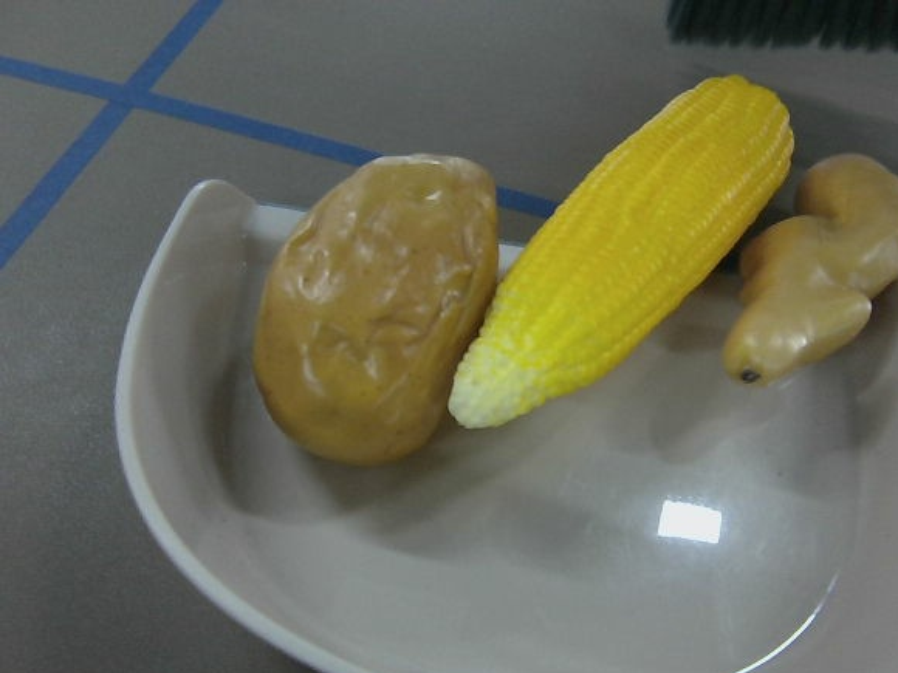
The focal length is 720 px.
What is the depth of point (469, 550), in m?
0.199
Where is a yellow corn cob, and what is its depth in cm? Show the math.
Pixel: (644, 228)
Edge pixels: (563, 204), (670, 311)
Size in the image = √((670 − 563)² + (311 − 204)²) = 151 px
Real size ≈ 4.5 cm
Distance from the camera = focal length × real size / size in the image = 720 × 4.5 / 151 = 21.5 cm
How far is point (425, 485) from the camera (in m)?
0.208
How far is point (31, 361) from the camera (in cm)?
21.4
